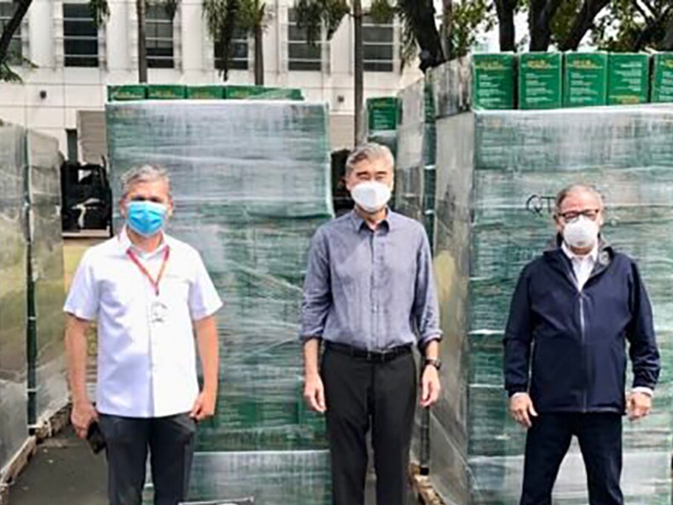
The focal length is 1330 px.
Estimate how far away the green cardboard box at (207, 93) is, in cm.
700.4
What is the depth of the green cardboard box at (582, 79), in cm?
627.3
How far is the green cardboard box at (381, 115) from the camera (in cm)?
897.7
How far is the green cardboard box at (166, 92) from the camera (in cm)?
696.1
